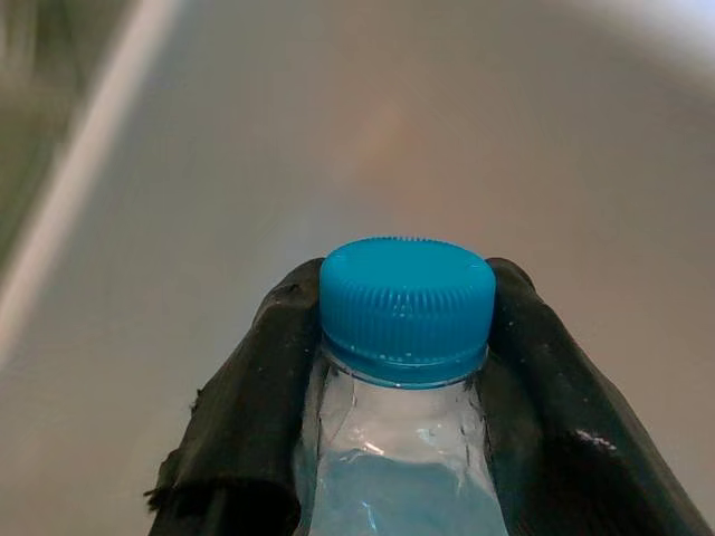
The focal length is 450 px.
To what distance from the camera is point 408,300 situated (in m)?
0.068

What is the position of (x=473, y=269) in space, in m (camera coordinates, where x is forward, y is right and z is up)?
(0.074, 0.019, -0.001)

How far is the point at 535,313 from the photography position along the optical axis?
71 mm

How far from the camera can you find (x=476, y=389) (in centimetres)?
7.8

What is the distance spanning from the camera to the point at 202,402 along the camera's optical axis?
64mm

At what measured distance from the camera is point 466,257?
0.258 feet

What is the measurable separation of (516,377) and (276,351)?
0.035 meters

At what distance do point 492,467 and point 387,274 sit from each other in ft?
0.122

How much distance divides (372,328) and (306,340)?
0.010 metres

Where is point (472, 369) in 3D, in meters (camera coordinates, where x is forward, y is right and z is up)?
(0.074, 0.019, -0.017)

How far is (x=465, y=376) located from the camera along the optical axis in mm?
74

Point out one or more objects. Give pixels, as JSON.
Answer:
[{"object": "blue-capped clear bottle", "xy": [404, 336]}, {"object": "blue-capped water bottle", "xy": [404, 370]}]

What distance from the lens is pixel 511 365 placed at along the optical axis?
0.223ft

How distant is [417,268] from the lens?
0.074 metres
